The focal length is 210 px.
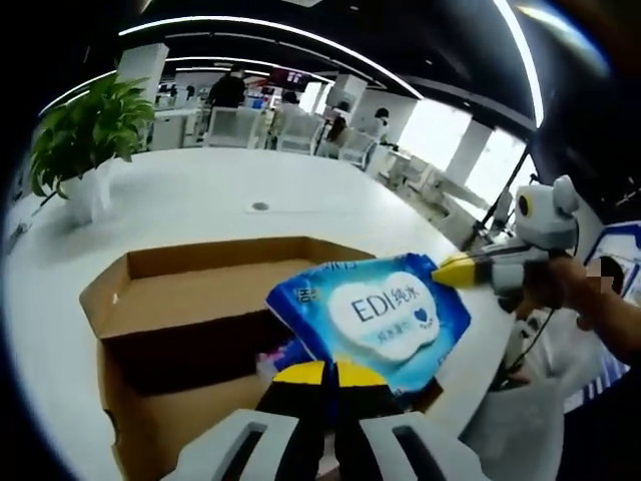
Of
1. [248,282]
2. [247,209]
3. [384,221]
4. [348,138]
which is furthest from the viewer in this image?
[348,138]

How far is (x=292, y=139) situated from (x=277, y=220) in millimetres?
2242

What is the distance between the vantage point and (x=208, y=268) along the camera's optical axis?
0.270 metres

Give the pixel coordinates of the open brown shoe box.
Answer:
[200,258]

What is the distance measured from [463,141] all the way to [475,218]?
3.027 metres

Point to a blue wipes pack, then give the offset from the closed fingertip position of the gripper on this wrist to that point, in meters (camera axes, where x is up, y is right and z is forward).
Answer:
(374, 318), offset (0.012, 0.032, 0.016)

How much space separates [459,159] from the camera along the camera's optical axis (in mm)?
3524

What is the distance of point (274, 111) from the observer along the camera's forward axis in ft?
7.808

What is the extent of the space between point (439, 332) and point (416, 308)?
3.3cm

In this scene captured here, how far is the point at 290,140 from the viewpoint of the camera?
2.190 meters

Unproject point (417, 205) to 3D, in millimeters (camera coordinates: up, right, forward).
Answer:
(1061, 1599, 3647)

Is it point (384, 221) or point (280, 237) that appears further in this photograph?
point (384, 221)

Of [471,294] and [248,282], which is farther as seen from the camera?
[471,294]

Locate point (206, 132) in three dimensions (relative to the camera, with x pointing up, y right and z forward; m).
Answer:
(1.182, -1.139, 1.409)

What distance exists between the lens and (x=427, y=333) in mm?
158

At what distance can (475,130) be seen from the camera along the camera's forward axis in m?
3.032

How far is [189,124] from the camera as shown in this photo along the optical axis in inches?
88.29

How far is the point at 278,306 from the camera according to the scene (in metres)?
0.128

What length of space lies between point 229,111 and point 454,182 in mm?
4154
